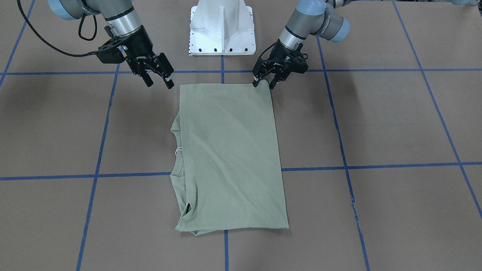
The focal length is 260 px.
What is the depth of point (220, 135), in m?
0.877
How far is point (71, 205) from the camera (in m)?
0.771
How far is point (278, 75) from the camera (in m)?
0.907
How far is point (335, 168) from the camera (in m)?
0.851
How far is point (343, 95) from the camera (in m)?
0.980
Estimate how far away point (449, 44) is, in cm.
112.2
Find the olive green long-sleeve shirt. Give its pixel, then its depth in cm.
(226, 171), 80.8 cm
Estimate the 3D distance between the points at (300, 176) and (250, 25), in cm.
64.8
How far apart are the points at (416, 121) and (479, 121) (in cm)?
24.6
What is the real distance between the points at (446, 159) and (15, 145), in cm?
142.9
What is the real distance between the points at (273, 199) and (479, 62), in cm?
105.7
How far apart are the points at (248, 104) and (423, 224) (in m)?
0.663
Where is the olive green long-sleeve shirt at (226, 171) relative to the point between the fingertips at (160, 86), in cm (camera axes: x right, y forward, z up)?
19.5, 3.0, -25.6
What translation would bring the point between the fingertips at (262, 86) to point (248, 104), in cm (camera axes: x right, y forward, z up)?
-5.0, -2.7, -6.7
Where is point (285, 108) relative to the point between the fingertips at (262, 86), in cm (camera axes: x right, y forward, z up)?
8.3, -0.7, -8.0
